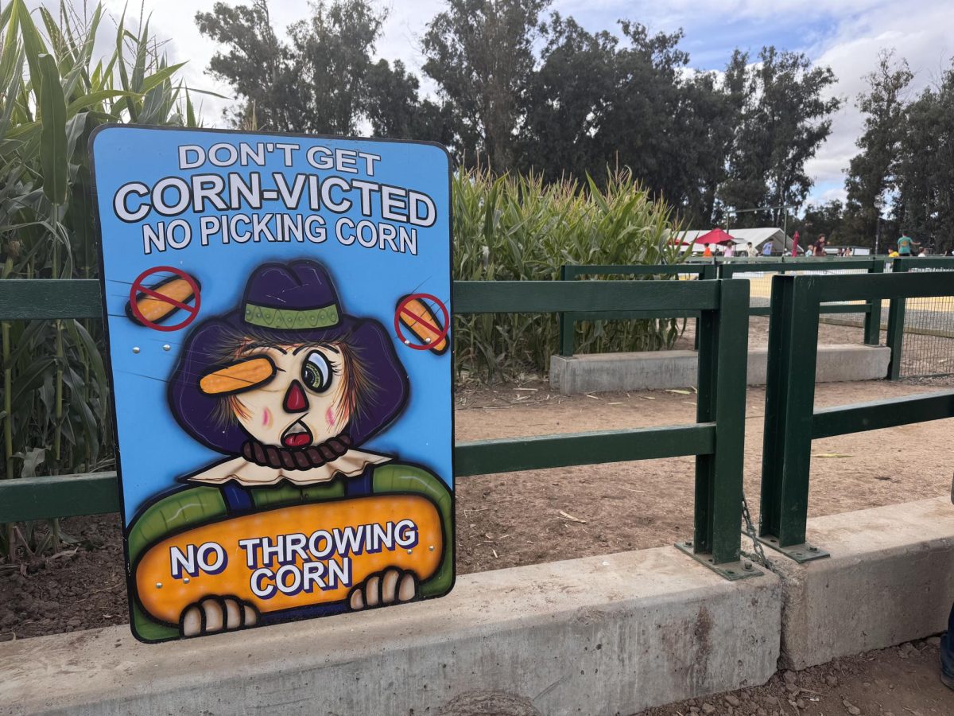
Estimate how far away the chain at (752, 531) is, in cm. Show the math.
Opposite edges: (743, 492), (770, 568)
Real size ≈ 26.1 cm
Size in pixels = √((770 - 743)² + (568 - 492)²) = 81 px
Focal length ≈ 690 px
Distance from the camera = focal length × real size / size in pixels = 690 × 26.1 / 81 = 222.3 cm
